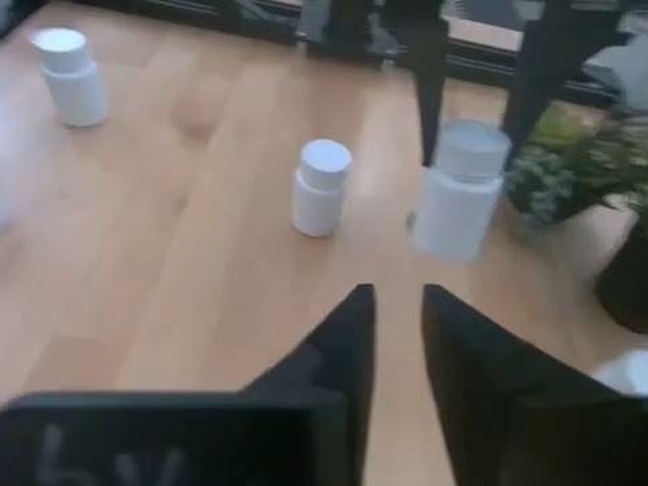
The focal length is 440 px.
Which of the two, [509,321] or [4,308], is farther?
[509,321]

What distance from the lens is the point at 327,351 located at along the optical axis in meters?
0.072

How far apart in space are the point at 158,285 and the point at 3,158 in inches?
7.00

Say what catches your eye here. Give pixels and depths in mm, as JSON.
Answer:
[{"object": "held bottle", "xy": [458, 189], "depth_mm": 212}, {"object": "cap", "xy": [474, 142], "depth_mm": 207}]

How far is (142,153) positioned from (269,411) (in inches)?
15.62

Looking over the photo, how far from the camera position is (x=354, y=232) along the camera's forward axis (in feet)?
1.194

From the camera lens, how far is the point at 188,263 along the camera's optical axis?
1.062 ft

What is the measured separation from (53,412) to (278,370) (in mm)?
35

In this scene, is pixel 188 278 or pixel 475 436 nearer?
pixel 475 436

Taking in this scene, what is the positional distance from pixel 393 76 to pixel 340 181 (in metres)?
0.282

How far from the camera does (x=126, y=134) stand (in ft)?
1.316

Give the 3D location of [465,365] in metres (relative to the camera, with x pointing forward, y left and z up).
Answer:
(0.074, -0.024, -0.021)

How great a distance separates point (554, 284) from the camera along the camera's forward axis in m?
0.357

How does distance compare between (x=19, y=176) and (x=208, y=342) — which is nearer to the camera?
(x=208, y=342)

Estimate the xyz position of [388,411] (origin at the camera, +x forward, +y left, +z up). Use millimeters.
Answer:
(274, -41, -106)

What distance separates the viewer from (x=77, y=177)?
14.21 inches

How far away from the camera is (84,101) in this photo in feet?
1.242

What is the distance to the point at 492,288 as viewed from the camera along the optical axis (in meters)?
0.347
